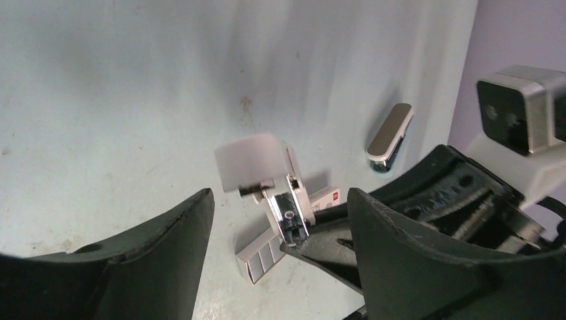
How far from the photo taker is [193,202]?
0.120 m

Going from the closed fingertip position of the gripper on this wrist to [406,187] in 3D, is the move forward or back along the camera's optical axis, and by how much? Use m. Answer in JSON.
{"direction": "forward", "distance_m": 0.029}

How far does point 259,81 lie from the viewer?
225mm

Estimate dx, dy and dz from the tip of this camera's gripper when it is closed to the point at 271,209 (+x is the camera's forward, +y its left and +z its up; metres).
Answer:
(0.008, 0.005, -0.009)

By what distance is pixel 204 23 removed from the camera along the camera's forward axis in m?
0.182

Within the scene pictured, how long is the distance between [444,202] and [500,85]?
0.072 metres

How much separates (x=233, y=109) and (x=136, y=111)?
68 millimetres

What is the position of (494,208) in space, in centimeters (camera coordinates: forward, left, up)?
(14.7, -10.9, -2.5)

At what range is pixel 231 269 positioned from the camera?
0.785 feet

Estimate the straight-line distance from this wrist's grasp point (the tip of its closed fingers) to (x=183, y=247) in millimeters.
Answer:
59

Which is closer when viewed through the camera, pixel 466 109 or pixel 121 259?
pixel 121 259

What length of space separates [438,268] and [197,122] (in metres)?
0.167

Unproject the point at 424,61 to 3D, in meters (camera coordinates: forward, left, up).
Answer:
(0.469, -0.229, 0.164)

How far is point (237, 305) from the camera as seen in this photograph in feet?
0.829

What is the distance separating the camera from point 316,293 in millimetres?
350

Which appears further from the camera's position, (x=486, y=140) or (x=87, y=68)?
(x=486, y=140)

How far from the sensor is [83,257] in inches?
2.49

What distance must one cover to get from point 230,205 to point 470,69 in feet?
2.437

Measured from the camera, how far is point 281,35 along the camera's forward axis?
0.762ft

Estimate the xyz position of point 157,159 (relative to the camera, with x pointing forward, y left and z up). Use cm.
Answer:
(17.7, 7.9, 0.1)

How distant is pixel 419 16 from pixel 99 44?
0.437 meters

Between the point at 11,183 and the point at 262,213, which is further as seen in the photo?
the point at 262,213

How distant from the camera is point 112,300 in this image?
6.1 centimetres

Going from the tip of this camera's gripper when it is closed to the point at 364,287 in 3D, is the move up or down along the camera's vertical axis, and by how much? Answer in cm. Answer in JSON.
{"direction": "down", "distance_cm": 3.5}

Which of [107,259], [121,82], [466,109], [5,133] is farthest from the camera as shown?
[466,109]

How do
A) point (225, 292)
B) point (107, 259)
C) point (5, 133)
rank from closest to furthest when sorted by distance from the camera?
point (107, 259) → point (5, 133) → point (225, 292)

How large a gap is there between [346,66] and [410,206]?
0.630 ft
